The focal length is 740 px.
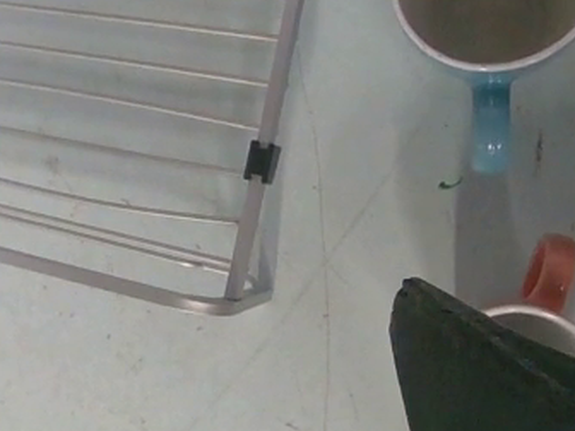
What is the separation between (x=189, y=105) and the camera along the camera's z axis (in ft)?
1.432

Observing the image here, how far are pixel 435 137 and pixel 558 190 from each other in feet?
0.217

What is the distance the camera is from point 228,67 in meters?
0.431

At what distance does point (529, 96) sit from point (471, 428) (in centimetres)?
31.4

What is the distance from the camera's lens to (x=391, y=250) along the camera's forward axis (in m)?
0.414

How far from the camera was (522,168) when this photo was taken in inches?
15.70

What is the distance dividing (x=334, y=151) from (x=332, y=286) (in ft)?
0.248

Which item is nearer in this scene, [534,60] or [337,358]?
[534,60]

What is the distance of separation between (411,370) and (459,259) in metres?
0.274

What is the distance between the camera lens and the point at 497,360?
4.14 inches

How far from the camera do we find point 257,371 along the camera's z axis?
0.431 metres

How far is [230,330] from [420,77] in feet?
0.584

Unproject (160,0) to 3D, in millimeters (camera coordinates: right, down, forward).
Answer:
(-78, -130, 439)

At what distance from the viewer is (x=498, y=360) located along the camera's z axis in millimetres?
105

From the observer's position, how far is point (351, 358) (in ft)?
1.377

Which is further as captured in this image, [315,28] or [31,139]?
[31,139]

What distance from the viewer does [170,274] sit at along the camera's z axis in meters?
0.441

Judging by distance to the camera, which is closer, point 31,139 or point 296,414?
point 296,414

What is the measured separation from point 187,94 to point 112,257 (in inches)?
4.34

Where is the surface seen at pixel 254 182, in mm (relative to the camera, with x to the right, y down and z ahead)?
(-17, -16, 355)

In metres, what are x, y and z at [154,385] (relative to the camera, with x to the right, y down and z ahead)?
(-0.082, 0.104, 0.445)

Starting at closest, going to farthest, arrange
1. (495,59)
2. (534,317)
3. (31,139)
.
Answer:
1. (534,317)
2. (495,59)
3. (31,139)

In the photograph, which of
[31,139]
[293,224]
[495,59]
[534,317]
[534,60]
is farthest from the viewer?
[31,139]
